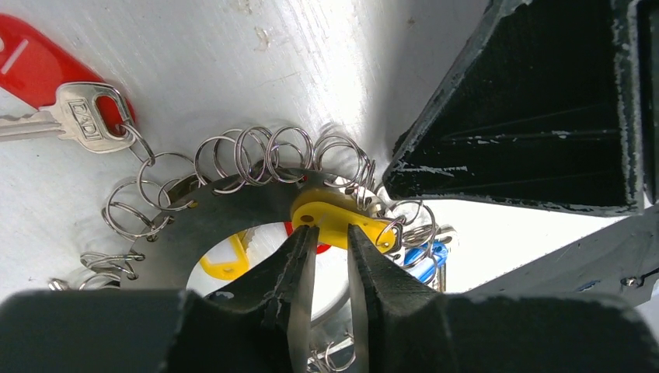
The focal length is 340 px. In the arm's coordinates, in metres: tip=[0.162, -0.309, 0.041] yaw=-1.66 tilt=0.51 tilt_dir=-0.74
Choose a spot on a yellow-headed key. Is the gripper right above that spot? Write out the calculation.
Yellow-headed key: at (336, 218)
Spot straight below the gripper: (330, 231)
Gap right in the image ≈ 0.001 m
Gap up in the image ≈ 0.008 m
Image right, in the arm's axes = (cos(yaw), sin(yaw)) = (cos(-1.66), sin(-1.66)) = (-0.089, -0.996)
Image up, in the arm's axes = (-sin(yaw), cos(yaw)) = (0.996, -0.089)
Move = gap right * image right + gap up * image up = 0.001 * (-0.089, -0.996) + 0.008 * (0.996, -0.089) = (0.008, -0.002) m
New position = tip + move = (0.162, -0.309) + (0.008, -0.002) = (0.170, -0.311) m
Distance to move = sqrt(0.008^2 + (-0.002)^2) = 0.008 m
Lined up (within 0.02 m)? 0.008 < 0.02, so yes
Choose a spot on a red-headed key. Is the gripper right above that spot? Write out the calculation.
Red-headed key: at (34, 54)
Spot straight below the gripper: (330, 231)
Gap right in the image ≈ -0.091 m
Gap up in the image ≈ 0.074 m
Image right, in the arm's axes = (cos(yaw), sin(yaw)) = (cos(-1.66), sin(-1.66)) = (-0.089, -0.996)
Image up, in the arm's axes = (-sin(yaw), cos(yaw)) = (0.996, -0.089)
Move = gap right * image right + gap up * image up = -0.091 * (-0.089, -0.996) + 0.074 * (0.996, -0.089) = (0.082, 0.084) m
New position = tip + move = (0.162, -0.309) + (0.082, 0.084) = (0.244, -0.225) m
Distance to move = sqrt(0.082^2 + 0.084^2) = 0.117 m
Lined up (within 0.02 m)? 0.117 >= 0.02, so no
